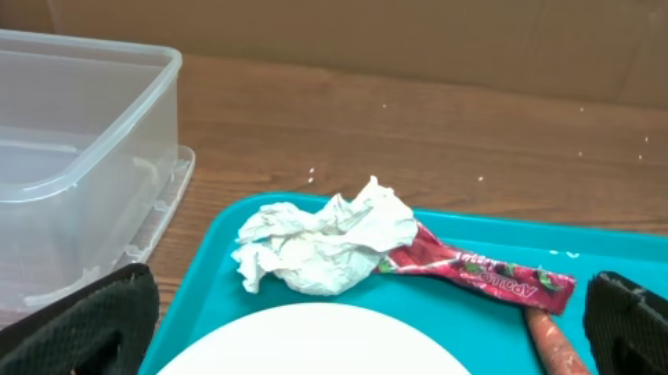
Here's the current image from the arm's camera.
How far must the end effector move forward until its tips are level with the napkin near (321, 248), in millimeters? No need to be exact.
144 millimeters.
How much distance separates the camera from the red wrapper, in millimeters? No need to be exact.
284 millimeters.
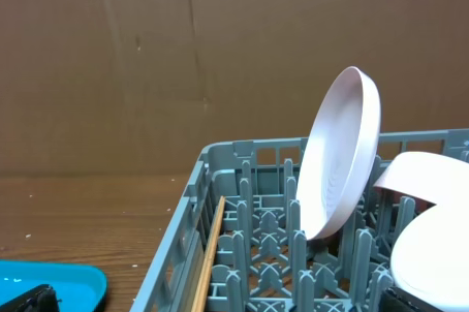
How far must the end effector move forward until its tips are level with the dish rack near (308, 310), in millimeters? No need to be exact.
113 millimeters.
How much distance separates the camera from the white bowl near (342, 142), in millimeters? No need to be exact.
380 millimeters.
